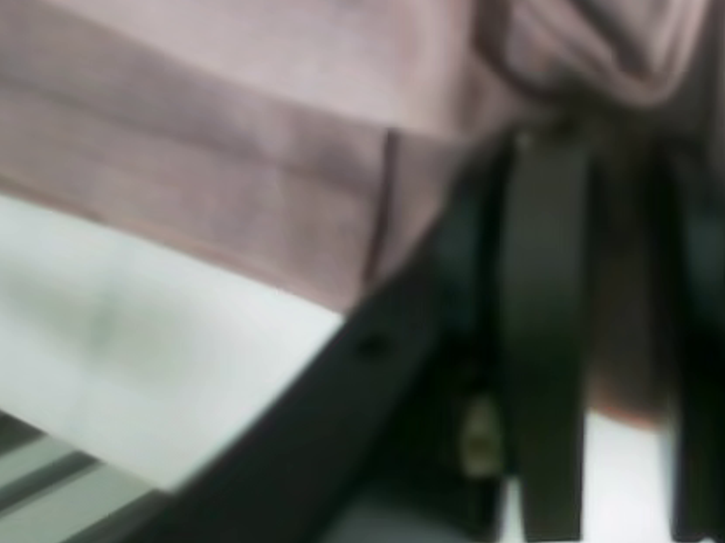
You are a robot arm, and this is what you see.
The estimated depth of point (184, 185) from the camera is 16.1 centimeters.
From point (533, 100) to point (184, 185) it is 6.2 centimeters.
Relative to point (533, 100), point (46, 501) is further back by 19.8 centimeters.
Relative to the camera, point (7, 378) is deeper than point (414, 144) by 8.8 centimeters.
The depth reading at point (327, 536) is 6.8 centimeters.
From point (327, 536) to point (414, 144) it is 7.7 centimeters.
